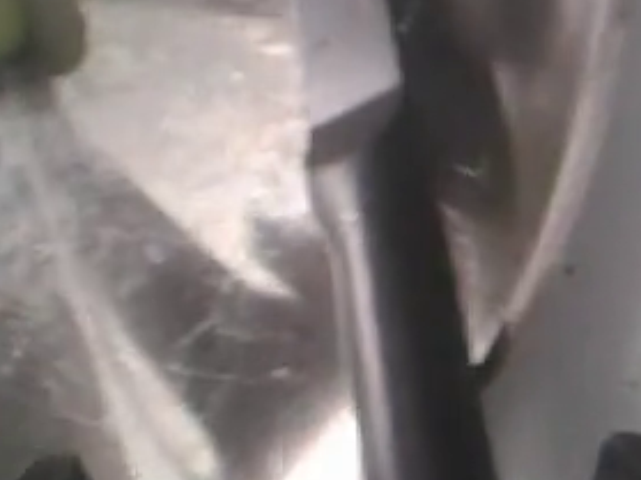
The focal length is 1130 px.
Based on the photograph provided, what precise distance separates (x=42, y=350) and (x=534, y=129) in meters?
0.103

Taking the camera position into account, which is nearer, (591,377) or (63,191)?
(591,377)

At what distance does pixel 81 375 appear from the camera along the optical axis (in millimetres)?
212

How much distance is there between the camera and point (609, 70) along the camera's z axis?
17.5cm

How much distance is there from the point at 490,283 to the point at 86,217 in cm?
8.3

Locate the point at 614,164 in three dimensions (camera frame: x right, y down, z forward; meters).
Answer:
(0.045, -0.012, 0.176)

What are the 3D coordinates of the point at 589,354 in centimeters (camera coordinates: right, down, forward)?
(4.1, 1.8, 17.4)

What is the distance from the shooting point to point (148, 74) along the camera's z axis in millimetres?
214

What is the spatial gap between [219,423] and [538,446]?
5.6 cm

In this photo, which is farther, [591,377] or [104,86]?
[104,86]

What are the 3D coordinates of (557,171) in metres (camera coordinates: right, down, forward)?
(0.036, -0.011, 0.174)

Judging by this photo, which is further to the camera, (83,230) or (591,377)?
(83,230)

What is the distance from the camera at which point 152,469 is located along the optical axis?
201mm

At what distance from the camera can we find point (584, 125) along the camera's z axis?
0.570 ft

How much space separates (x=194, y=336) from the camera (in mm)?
202

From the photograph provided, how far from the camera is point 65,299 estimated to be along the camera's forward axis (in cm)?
21.6

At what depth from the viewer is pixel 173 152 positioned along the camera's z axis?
20.9 cm

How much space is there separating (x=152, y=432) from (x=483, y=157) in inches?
3.04

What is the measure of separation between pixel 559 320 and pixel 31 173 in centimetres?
10.9

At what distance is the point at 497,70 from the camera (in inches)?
7.08

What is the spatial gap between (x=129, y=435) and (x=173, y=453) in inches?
0.40
